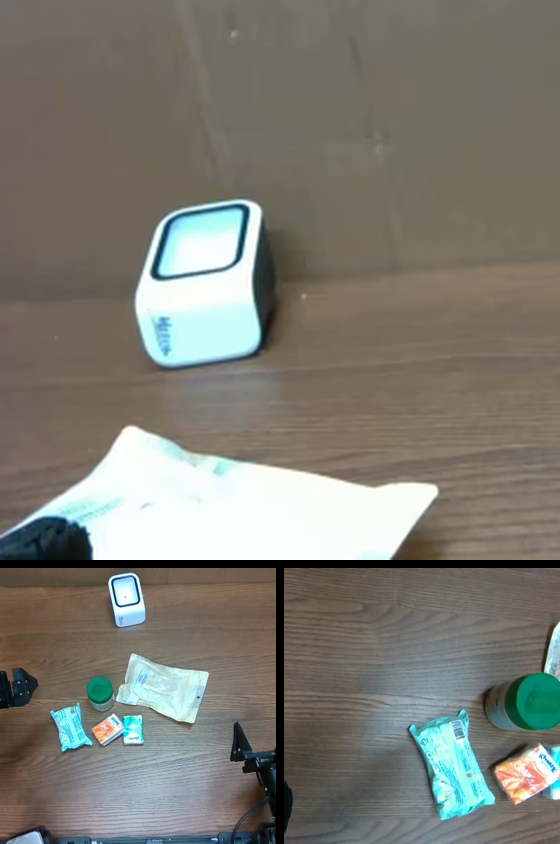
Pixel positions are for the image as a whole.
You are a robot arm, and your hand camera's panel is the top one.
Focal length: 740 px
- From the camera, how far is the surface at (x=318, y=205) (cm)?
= 65.6
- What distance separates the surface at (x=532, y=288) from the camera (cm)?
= 55.5
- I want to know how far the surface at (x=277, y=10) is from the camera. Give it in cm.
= 59.8
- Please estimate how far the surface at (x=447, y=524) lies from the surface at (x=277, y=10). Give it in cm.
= 42.3
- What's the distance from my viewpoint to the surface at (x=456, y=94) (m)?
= 0.568
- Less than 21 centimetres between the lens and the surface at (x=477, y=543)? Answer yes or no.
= no
